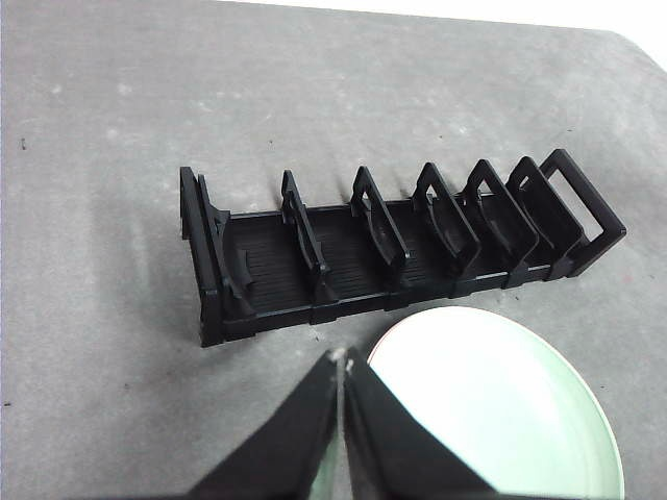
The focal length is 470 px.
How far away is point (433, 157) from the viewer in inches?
22.83

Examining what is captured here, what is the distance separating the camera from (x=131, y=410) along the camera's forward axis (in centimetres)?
32.8

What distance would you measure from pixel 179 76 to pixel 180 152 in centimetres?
12.6

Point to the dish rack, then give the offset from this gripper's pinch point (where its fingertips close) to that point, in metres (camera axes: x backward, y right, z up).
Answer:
[397, 240], offset (-0.255, 0.044, 0.038)

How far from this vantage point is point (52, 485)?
0.954ft

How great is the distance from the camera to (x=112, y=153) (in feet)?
1.502

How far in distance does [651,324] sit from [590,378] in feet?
0.406

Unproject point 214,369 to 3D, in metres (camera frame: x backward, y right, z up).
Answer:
(-0.359, -0.096, -0.090)

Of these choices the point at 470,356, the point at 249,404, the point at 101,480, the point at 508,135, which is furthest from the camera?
the point at 508,135

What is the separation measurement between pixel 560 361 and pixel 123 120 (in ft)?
1.557

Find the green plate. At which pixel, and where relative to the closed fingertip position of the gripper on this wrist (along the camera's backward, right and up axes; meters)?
(500, 406), offset (-0.272, 0.131, -0.101)

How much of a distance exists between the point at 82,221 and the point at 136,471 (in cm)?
21.3

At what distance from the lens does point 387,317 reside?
426 mm

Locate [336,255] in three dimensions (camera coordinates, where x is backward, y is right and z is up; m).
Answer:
(-0.440, -0.005, -0.005)

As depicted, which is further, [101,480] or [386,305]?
[386,305]

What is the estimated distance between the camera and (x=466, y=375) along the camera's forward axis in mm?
407

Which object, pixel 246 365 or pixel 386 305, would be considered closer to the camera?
pixel 246 365

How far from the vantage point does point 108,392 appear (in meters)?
0.331

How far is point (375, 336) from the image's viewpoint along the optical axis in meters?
0.411
